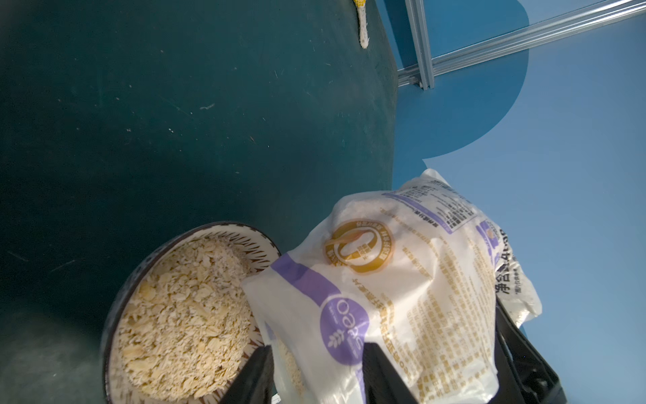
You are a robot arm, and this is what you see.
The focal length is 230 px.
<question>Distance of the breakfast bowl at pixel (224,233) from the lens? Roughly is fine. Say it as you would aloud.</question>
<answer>fourteen centimetres</answer>
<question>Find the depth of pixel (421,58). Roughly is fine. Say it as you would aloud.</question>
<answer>sixty centimetres</answer>
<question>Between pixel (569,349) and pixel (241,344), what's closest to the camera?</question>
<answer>pixel (241,344)</answer>
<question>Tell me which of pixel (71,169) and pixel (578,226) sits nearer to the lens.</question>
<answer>pixel (71,169)</answer>
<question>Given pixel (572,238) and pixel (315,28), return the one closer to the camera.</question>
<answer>pixel (315,28)</answer>
